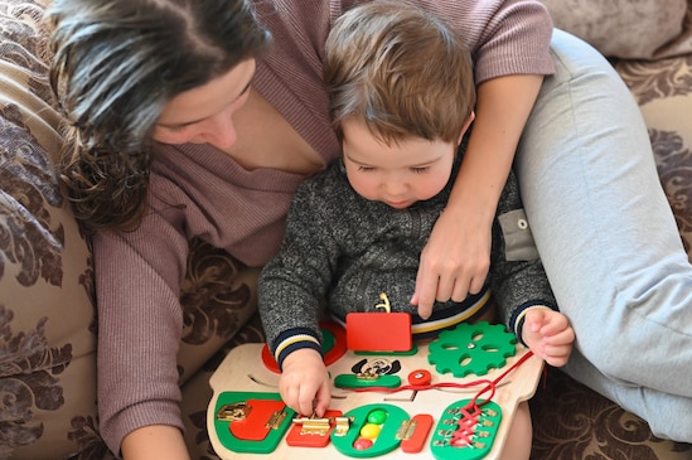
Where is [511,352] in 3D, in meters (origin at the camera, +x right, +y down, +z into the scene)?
(0.22, 0.16, 1.28)

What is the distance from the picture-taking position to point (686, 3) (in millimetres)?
1840

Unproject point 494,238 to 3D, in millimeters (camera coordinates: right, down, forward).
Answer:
(215, 13, 1408)

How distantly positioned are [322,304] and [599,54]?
59 cm

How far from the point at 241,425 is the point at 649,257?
1.85 feet

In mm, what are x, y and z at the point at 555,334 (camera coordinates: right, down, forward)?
(268, 134, 1248)

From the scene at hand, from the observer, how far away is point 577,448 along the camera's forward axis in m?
1.28

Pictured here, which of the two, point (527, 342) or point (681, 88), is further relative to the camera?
point (681, 88)

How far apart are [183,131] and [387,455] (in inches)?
17.9

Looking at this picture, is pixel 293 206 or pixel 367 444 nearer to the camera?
pixel 367 444

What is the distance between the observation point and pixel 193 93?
1.06 m

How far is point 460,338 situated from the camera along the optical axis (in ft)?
4.39

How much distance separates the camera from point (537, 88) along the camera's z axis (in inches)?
55.9

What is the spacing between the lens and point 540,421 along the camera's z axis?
1.34 metres

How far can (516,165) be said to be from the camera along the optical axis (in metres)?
1.44

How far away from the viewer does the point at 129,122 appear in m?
1.04

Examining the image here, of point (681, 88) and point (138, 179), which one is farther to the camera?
point (681, 88)

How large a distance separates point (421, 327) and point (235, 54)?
19.4 inches

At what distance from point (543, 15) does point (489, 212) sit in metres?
0.31

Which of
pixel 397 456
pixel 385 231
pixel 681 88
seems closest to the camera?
pixel 397 456

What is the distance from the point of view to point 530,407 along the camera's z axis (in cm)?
137

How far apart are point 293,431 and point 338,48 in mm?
500

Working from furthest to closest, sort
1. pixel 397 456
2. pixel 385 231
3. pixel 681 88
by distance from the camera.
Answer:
pixel 681 88 > pixel 385 231 > pixel 397 456
